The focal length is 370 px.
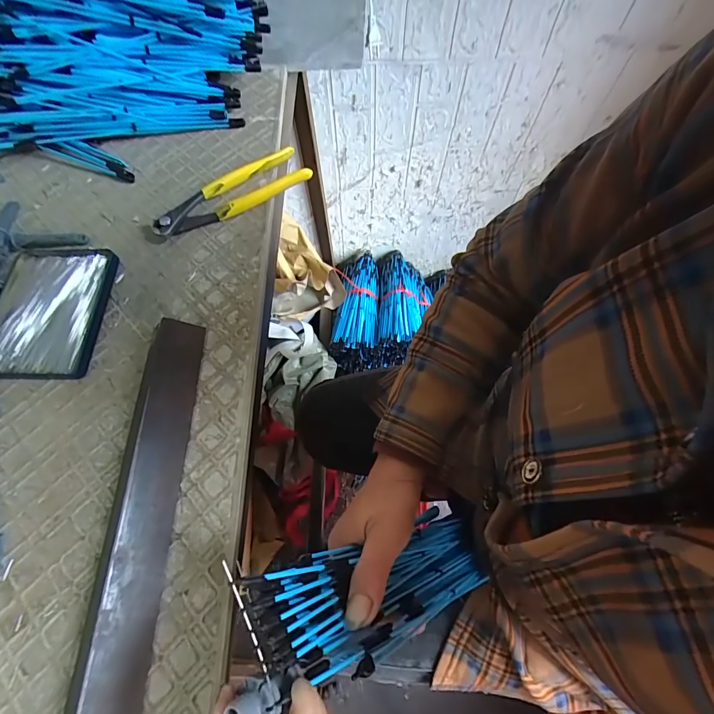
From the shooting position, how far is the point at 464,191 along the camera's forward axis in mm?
869

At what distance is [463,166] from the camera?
0.801 meters

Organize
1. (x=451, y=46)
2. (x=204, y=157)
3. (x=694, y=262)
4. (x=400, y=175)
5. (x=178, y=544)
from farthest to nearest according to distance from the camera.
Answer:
(x=400, y=175), (x=451, y=46), (x=204, y=157), (x=178, y=544), (x=694, y=262)

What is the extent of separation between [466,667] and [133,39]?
71.5 centimetres

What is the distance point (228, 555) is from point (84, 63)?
0.491 m

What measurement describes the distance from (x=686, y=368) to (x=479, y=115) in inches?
27.96

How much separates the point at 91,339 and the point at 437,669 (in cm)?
46.2

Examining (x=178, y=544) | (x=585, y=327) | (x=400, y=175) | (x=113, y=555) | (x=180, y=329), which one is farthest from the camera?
(x=400, y=175)

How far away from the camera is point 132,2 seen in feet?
1.193

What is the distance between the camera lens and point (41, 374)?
318 millimetres

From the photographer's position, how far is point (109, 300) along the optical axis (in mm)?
349

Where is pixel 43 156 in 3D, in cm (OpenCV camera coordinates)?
(-35.1, -22.5, 41.8)

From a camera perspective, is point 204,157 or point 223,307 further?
point 204,157

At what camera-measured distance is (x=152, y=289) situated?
0.352 m

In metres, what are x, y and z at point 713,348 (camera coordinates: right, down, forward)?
(0.128, -0.003, 0.134)

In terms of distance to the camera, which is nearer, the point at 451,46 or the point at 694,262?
the point at 694,262

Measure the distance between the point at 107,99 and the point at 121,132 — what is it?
0.031 meters

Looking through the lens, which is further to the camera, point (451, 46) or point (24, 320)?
point (451, 46)

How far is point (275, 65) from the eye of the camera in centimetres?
47.9

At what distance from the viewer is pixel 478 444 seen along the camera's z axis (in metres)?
0.394

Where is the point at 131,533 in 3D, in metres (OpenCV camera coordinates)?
(-0.153, 0.119, 0.253)

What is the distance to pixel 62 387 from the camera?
318 mm

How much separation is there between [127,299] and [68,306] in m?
0.052
